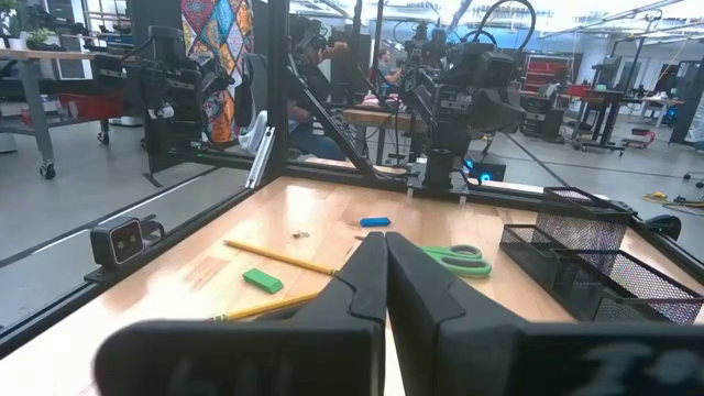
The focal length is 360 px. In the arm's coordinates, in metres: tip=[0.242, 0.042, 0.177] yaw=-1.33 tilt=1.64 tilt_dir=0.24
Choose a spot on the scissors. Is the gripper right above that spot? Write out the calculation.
Scissors: at (460, 257)
Spot straight below the gripper: below the picture
Gap right in the picture ≈ 0.153 m
Gap up in the picture ≈ 0.346 m
Picture right, in the arm's axes = (cos(yaw), sin(yaw)) = (cos(-1.33), sin(-1.33)) = (0.238, -0.971)
Picture up, in the arm's axes = (-sin(yaw), cos(yaw)) = (0.971, 0.238)
Move = gap right * picture right + gap up * picture up = 0.153 * (0.238, -0.971) + 0.346 * (0.971, 0.238) = (0.372, -0.066) m
Goal = tip + move = (0.242, 0.042) + (0.372, -0.066) = (0.614, -0.024) m
Length of the move = sqrt(0.372^2 + (-0.066)^2) = 0.378 m
Lined up (within 0.02 m)? 0.378 >= 0.02, so no
